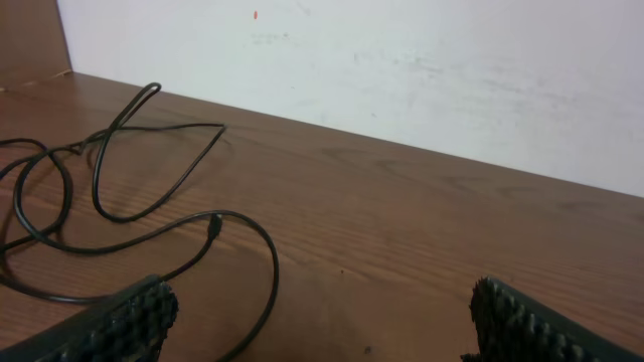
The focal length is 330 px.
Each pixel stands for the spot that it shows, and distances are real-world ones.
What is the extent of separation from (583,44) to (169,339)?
2.177 feet

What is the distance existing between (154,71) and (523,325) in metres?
0.685

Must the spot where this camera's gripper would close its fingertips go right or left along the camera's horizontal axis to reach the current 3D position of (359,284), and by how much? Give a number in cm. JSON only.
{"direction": "right", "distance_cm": 3.4}

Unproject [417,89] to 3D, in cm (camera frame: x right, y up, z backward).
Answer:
(15.9, 15.8, -56.4)

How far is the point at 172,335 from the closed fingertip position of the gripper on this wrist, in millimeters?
201

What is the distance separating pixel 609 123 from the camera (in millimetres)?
553

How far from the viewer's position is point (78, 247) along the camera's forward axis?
290 mm

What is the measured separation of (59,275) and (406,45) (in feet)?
1.744

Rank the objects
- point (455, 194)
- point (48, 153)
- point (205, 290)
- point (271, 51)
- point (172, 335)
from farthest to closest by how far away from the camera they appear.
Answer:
point (271, 51) > point (455, 194) > point (48, 153) > point (205, 290) > point (172, 335)

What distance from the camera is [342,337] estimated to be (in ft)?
0.868

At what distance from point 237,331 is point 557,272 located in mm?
367

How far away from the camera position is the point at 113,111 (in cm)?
51.6

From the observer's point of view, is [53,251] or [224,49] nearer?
[53,251]

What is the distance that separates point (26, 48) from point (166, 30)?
0.721 feet

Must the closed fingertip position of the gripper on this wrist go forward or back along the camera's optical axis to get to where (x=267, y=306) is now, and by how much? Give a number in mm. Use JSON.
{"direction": "forward", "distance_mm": 180}

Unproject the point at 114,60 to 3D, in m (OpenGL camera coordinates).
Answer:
(-0.393, 0.225, -0.603)

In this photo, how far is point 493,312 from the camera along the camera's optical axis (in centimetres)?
9.0

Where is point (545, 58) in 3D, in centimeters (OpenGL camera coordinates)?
(35.2, 19.6, -51.6)

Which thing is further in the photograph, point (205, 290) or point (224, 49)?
point (224, 49)

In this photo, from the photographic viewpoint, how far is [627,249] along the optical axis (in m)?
0.450

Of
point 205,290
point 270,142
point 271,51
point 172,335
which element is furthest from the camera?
point 271,51

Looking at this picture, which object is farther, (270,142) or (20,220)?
(270,142)

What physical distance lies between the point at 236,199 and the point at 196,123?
0.216 m

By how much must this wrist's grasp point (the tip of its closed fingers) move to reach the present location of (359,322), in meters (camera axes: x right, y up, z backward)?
(0.031, -0.087, -0.184)

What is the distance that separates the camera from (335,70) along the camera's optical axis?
1.855ft

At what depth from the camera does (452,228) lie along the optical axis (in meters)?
0.418

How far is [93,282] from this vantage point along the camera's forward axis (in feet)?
0.867
